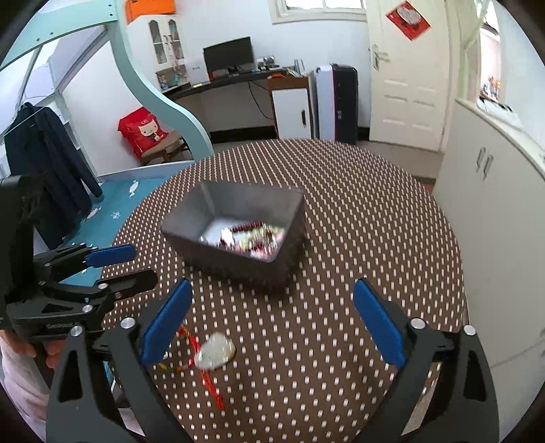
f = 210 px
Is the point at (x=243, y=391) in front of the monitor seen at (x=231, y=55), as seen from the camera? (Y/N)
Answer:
Y
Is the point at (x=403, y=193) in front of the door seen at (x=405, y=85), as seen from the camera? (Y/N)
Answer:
Y
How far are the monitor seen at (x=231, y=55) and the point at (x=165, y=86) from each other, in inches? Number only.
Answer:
28.4
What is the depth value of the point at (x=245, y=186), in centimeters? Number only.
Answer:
24.7
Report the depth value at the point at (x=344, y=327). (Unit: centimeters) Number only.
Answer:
17.3
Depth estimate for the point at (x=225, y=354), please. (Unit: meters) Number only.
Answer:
0.163
